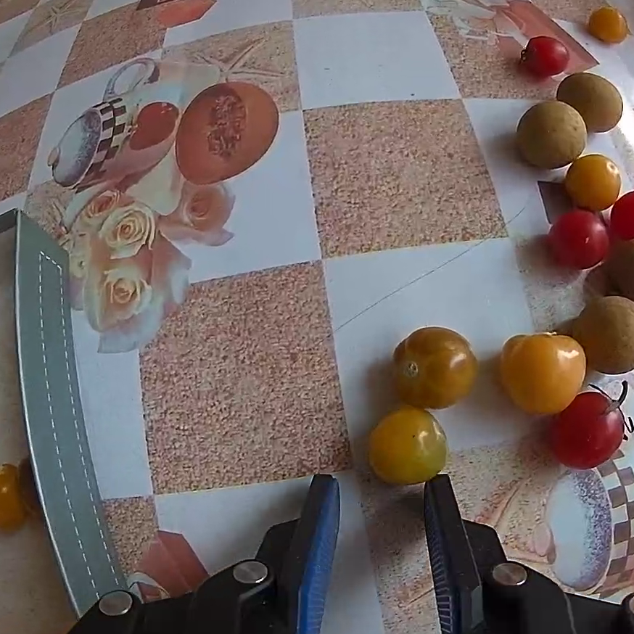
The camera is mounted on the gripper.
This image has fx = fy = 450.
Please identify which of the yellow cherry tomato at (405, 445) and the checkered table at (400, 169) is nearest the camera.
yellow cherry tomato
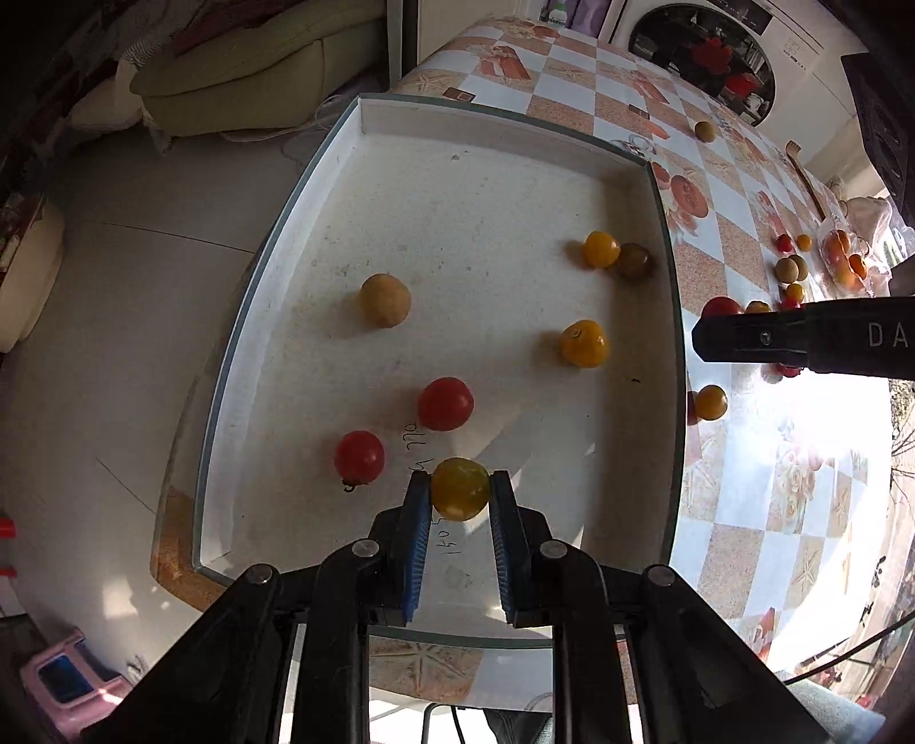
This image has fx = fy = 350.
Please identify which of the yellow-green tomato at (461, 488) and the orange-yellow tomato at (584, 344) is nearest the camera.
yellow-green tomato
